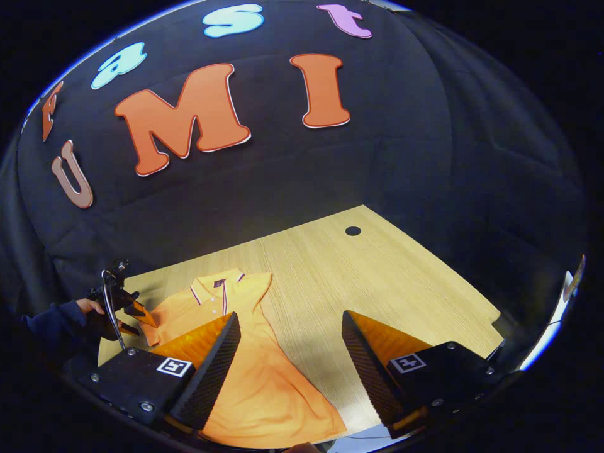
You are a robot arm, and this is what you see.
est. distance point (331, 364) to the collar at pixel (218, 286)	0.368 meters
shallower of point (396, 347) and point (413, 127)	Point (396, 347)
point (136, 207) distance from lens	0.470 meters
